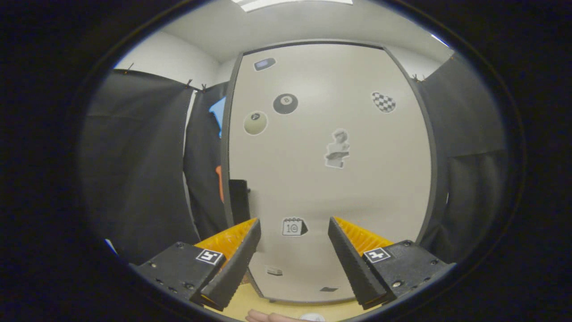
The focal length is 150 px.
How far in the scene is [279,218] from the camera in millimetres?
225

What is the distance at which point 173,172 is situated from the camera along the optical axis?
2.841ft

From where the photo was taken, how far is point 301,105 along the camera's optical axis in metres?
0.21

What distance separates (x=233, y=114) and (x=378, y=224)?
332mm

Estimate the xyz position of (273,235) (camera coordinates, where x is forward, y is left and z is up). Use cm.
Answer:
(22.9, 2.9, -13.6)

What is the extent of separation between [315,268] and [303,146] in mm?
260

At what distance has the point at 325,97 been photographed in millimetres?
204

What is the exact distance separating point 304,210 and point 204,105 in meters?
1.25

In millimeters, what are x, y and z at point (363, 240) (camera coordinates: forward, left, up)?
(93, -59, -68)

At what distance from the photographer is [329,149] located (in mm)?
206

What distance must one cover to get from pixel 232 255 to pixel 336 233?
9.2 cm

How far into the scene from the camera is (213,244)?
8.6cm

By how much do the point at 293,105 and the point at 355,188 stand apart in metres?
0.18

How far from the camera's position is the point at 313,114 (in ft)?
0.69

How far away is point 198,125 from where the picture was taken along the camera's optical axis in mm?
960

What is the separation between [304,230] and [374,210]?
0.385ft

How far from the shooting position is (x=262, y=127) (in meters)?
0.23

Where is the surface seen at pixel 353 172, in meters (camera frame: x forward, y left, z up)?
(0.198, -0.091, -0.009)
